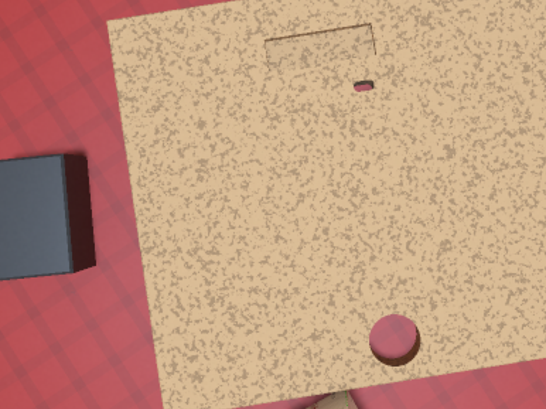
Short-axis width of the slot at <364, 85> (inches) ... 0.2 inches
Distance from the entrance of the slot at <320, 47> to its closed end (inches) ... 0.2 inches
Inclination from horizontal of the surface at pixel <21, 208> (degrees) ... 0°
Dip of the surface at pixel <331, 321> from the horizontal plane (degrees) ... 0°
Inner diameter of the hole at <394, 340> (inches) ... 0.9 inches
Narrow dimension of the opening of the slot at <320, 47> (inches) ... 0.6 inches
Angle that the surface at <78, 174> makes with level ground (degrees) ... 90°
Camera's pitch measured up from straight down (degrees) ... 4°
